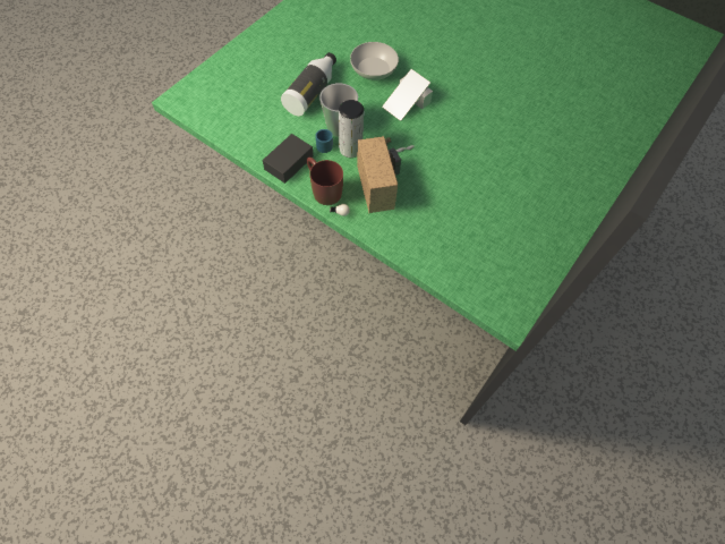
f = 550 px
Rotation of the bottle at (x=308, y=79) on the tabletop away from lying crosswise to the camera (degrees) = 61
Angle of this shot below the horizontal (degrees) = 62
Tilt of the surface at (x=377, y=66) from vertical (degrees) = 90
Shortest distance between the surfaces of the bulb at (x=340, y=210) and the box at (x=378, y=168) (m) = 0.04
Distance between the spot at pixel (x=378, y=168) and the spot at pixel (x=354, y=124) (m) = 0.11
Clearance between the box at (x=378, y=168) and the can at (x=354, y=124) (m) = 0.02
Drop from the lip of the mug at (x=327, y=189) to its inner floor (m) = 0.07
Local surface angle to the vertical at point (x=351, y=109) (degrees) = 89
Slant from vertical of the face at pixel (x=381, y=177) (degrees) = 90
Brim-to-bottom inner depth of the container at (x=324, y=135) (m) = 0.03
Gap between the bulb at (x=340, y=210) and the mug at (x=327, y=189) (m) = 0.01
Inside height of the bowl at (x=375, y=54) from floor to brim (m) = 0.03
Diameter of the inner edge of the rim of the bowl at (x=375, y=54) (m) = 0.12
